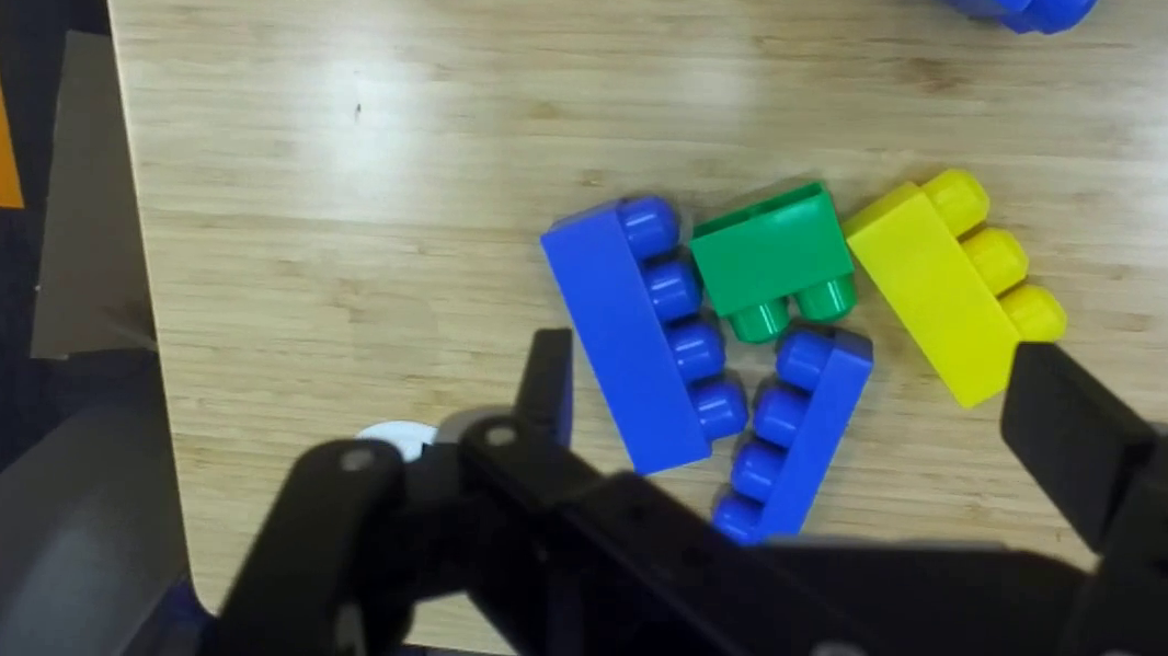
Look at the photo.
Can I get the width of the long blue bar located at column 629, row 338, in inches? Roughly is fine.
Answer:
2
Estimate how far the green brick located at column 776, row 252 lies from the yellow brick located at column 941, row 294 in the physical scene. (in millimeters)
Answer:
72
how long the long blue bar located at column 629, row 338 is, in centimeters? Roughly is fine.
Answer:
12
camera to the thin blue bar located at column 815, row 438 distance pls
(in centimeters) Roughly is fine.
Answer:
36
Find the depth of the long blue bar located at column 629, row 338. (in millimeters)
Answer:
357
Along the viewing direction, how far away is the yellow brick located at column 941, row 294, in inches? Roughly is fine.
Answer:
13
